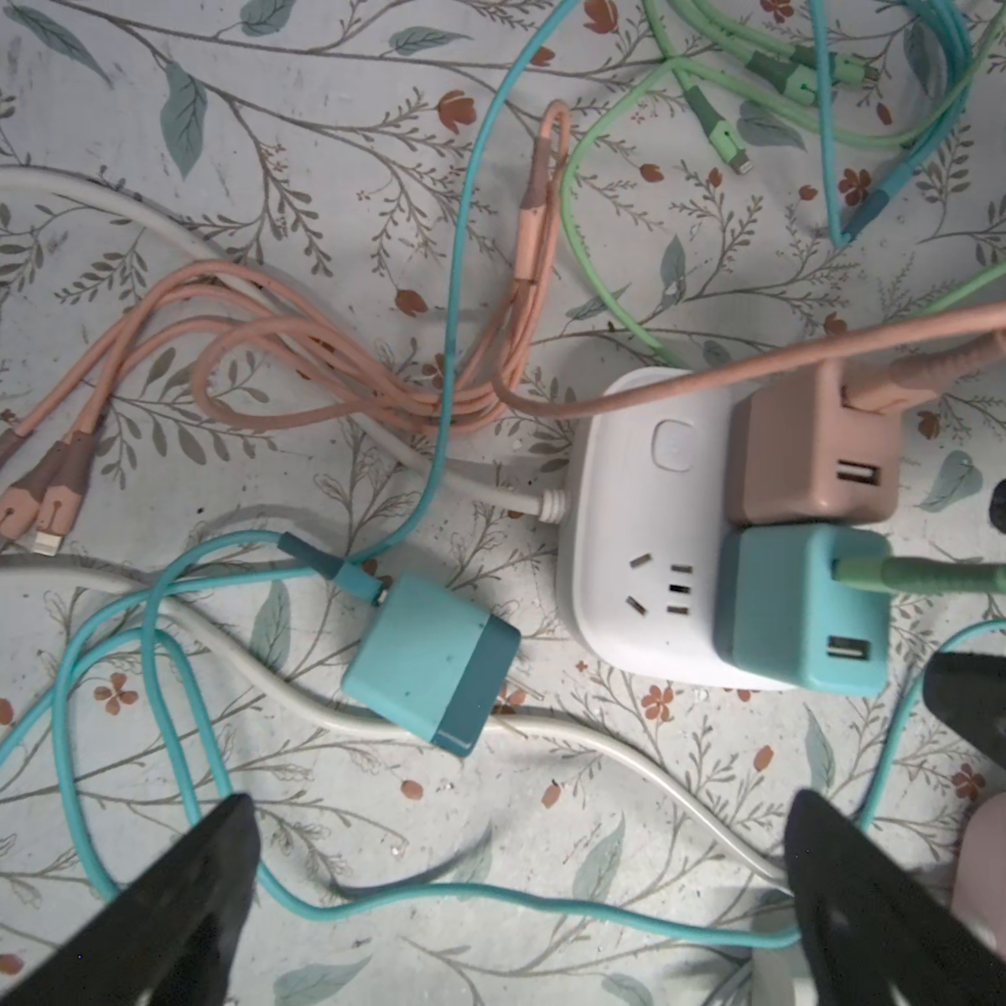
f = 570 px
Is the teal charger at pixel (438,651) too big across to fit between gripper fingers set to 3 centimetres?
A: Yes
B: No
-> A
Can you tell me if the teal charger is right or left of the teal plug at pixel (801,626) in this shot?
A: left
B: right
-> A
